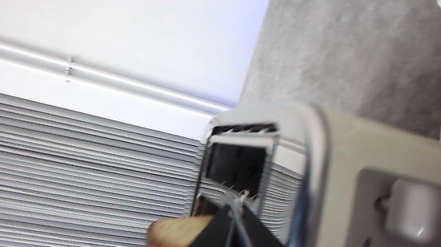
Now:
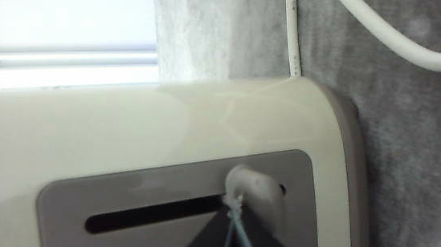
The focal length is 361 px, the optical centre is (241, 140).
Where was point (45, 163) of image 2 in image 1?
[362, 151]
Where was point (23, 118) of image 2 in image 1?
[344, 120]
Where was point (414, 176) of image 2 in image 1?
out of view
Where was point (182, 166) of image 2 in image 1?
[426, 180]
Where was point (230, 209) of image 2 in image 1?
on the gripper
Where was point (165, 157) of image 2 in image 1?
[418, 171]
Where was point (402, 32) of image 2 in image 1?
out of view
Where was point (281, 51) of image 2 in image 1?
[426, 130]
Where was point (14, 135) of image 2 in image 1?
[344, 129]
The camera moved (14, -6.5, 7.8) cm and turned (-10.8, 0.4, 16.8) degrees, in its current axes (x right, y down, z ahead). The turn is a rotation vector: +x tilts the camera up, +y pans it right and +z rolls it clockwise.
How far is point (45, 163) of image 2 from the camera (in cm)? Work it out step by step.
Match in image 1: (362, 151)
Lens distortion: small
Corrected for the turn = (362, 151) rotated by (10.8, -0.4, -16.8) degrees = (350, 47)
Parallax in x = 350 - 45 = 305 px
Pixels from centre = 350 - 241 = 109 px
Depth = (focal length × move right - pixels from centre × move ahead) / parallax = (361 × 14 - 109 × 7.8) / 305 = (5054 - 850.2) / 305 = 4203.8 / 305 = 13.8 cm
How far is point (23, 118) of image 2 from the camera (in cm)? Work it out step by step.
Match in image 1: (344, 120)
Lens distortion: small
Corrected for the turn = (344, 120) rotated by (10.8, -0.4, -16.8) degrees = (324, 21)
Parallax in x = 324 - 23 = 301 px
Pixels from centre = 324 - 241 = 83 px
Depth = (focal length × move right - pixels from centre × move ahead) / parallax = (361 × 14 - 83 × 7.8) / 301 = (5054 - 647.4) / 301 = 4406.6 / 301 = 14.6 cm
